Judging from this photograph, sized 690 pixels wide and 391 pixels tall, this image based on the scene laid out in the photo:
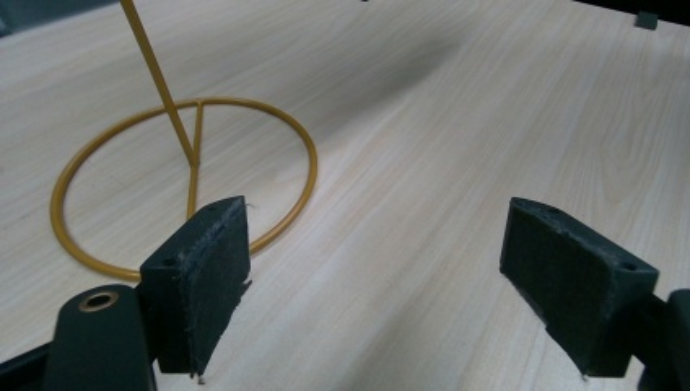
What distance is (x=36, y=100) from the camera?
0.28 meters

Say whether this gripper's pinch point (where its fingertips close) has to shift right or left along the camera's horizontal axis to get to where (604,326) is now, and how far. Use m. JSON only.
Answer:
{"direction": "right", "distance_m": 0.038}

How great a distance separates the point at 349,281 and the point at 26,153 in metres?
0.24

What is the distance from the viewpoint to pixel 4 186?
0.731ft

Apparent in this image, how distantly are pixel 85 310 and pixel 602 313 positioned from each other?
3.58 inches

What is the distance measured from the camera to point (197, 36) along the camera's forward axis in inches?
14.42

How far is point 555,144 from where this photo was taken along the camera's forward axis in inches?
10.39

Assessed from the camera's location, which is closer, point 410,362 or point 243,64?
point 410,362

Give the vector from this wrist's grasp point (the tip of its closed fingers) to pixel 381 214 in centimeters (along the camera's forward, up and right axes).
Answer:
(10.3, -0.4, 1.3)

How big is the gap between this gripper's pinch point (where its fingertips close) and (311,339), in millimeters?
83

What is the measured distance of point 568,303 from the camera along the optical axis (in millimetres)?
71

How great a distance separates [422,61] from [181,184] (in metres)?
0.25

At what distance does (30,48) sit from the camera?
33.9cm

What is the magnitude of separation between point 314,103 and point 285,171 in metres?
0.08

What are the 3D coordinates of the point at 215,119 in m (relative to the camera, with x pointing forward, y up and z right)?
(0.274, 0.059, -0.101)

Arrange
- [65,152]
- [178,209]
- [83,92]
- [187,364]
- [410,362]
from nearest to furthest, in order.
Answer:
[187,364] < [410,362] < [178,209] < [65,152] < [83,92]

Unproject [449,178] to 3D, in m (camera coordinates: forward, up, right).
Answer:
(0.238, 0.012, 0.071)

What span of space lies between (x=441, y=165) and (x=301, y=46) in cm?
20.3

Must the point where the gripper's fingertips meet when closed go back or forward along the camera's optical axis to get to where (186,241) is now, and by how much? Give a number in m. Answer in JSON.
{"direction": "back", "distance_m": 0.041}

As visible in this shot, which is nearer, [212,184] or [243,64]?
[212,184]

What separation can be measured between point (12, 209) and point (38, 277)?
0.200 feet

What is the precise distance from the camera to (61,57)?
0.33 meters

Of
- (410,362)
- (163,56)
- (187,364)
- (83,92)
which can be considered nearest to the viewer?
(187,364)

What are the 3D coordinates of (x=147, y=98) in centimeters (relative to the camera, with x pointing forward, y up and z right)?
(29.1, 8.1, -16.4)

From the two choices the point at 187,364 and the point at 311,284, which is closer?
the point at 187,364

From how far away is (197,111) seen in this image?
0.28 metres

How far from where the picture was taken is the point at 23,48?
337 mm
